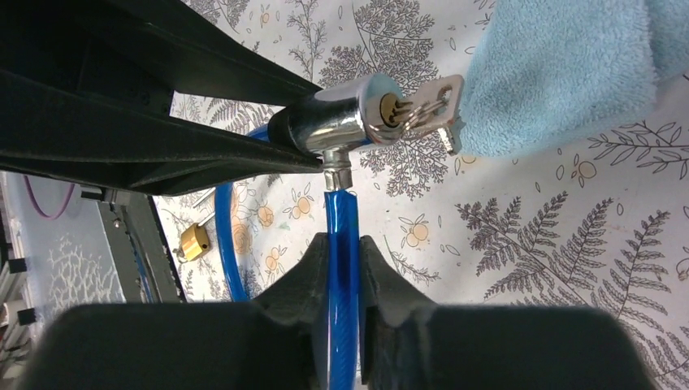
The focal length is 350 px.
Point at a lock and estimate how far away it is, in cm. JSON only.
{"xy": [194, 244], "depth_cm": 33.0}
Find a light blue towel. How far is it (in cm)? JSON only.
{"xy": [575, 57], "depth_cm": 13.6}
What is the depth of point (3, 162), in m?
0.097
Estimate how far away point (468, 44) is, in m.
0.193
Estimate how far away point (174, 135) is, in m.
0.116
